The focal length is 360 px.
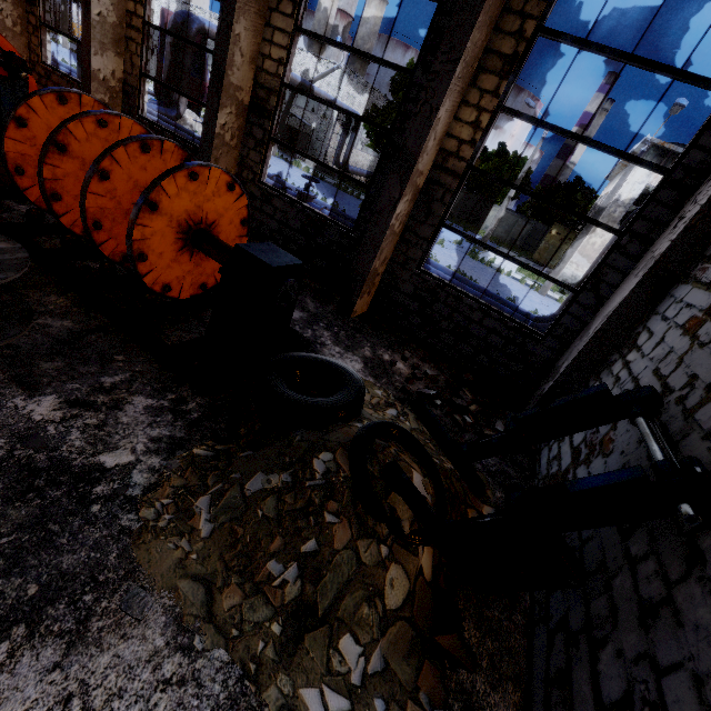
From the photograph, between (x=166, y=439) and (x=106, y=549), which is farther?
(x=166, y=439)

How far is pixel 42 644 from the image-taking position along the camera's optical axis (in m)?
2.17

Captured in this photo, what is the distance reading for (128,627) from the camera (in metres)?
2.36

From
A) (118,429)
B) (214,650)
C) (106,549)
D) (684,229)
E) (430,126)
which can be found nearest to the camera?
(214,650)

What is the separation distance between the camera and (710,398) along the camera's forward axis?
2.99 m

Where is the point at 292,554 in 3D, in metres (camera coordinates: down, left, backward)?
(1.63, 0.51, -2.90)

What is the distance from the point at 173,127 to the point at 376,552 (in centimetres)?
1650

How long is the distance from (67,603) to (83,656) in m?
0.35

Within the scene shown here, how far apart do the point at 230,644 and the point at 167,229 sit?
4.44 meters

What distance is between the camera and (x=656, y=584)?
2.39 meters

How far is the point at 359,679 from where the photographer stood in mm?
2562

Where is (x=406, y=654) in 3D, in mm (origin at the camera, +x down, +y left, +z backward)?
(2355, -398, -2797)

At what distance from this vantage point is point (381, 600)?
283 centimetres

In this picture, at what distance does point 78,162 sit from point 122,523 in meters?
4.92

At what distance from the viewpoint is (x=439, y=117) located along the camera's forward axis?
587 centimetres

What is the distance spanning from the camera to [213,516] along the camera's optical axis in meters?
3.06

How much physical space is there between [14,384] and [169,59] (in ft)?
67.8

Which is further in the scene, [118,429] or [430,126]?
[430,126]

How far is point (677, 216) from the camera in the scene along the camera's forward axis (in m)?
5.37

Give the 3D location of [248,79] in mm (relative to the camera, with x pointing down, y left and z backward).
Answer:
(-6027, 2341, -7762)

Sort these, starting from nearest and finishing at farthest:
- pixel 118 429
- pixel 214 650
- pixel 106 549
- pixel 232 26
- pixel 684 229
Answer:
pixel 214 650, pixel 106 549, pixel 118 429, pixel 684 229, pixel 232 26

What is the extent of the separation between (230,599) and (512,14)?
27.7ft

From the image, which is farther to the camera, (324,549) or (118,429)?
(118,429)
